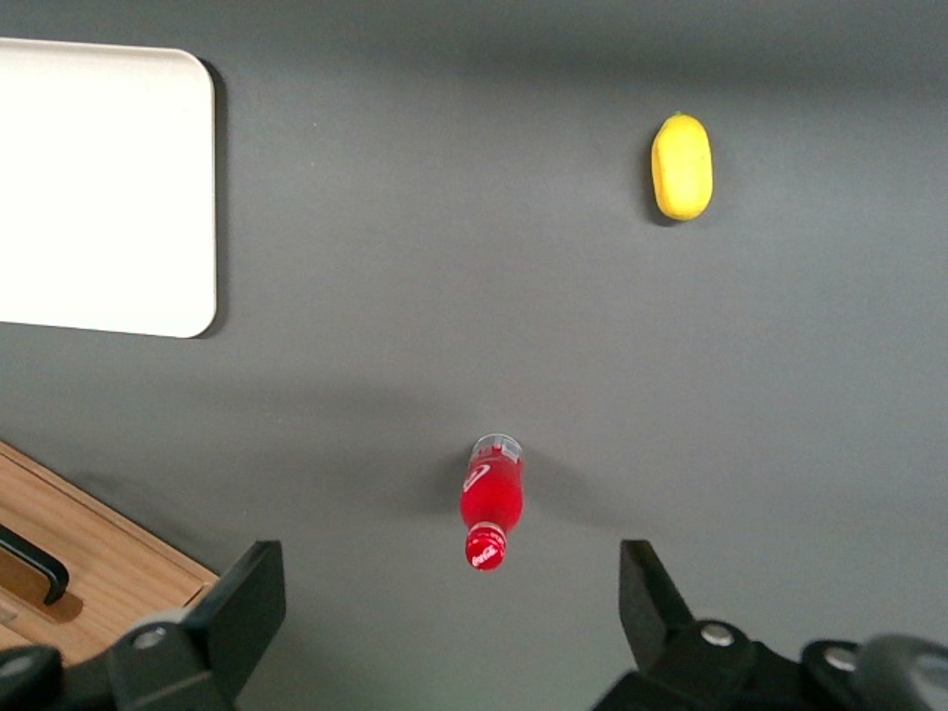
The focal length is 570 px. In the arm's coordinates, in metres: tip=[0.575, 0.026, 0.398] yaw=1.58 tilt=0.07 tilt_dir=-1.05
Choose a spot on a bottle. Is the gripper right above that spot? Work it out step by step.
Bottle: at (492, 492)
Spot straight below the gripper: (497, 343)
Gap right in the picture ≈ -0.001 m
Gap up in the picture ≈ -0.097 m
Picture right, in the arm's axes = (cos(yaw), sin(yaw)) = (cos(1.58), sin(1.58)) = (-0.009, 1.000)
Picture up, in the arm's axes = (-sin(yaw), cos(yaw)) = (-1.000, -0.009)
Move = gap right · picture right + gap up · picture up = -0.001 · (-0.009, 1.000) + (-0.097) · (-1.000, -0.009) = (0.097, 0.000) m
New position = tip + move = (0.575, 0.026) + (0.097, 0.000) = (0.672, 0.026) m
Length of the move = √(0.097² + 0.000²) = 0.097 m
Lined up (within 0.02 m)? 0.097 ≥ 0.02, so no
